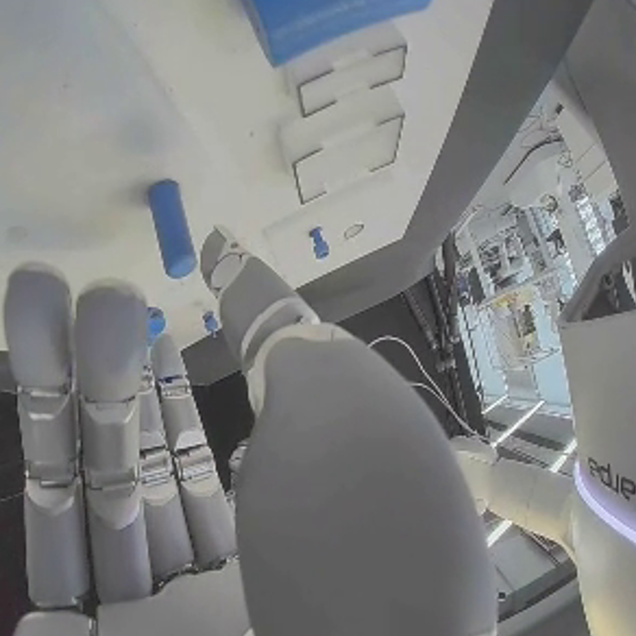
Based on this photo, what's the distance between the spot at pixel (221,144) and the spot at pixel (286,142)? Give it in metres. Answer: 0.033 meters
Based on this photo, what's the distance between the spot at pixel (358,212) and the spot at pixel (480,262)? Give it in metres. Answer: 3.027 meters
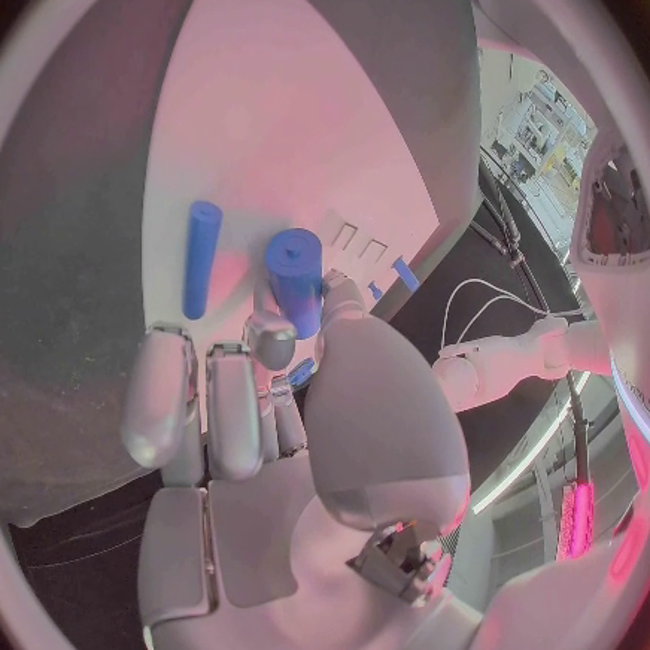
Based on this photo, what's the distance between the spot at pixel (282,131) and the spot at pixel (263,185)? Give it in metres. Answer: 0.023 meters
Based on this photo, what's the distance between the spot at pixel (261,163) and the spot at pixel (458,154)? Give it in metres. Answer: 0.253 meters
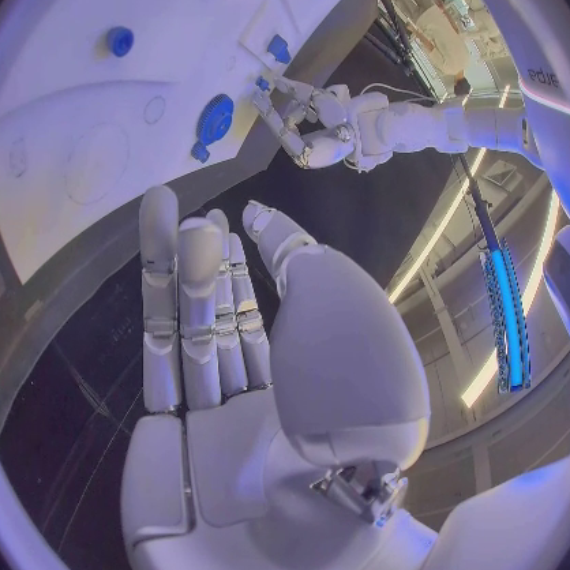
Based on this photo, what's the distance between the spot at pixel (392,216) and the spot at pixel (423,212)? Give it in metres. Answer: 0.257 meters
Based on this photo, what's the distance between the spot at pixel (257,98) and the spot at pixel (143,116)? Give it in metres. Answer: 0.210 meters
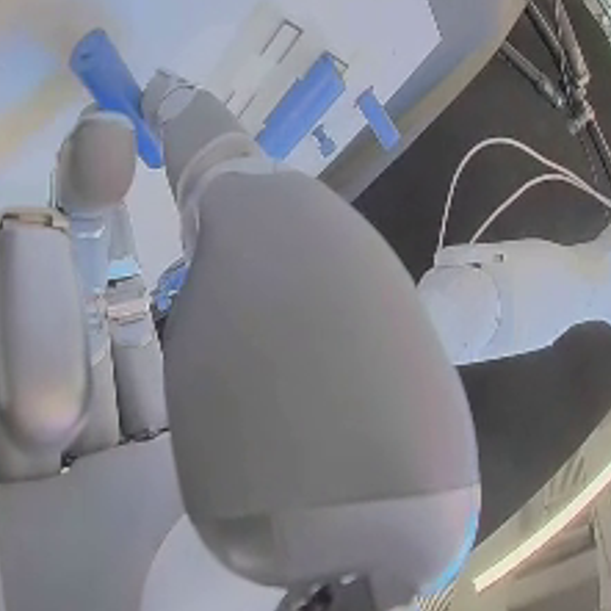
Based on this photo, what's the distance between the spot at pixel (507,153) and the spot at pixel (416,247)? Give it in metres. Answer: 0.257 meters
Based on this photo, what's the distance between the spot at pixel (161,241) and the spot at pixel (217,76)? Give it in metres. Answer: 0.148 meters
